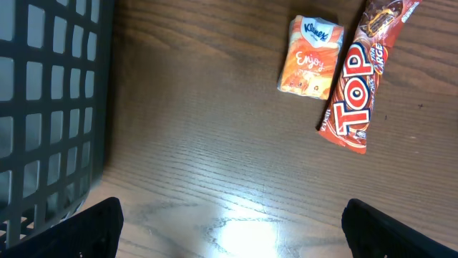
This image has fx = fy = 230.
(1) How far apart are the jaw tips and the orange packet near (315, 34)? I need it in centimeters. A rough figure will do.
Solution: approx 20 cm
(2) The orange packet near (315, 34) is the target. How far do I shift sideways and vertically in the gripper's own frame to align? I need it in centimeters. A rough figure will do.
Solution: right by 8 cm / up by 6 cm
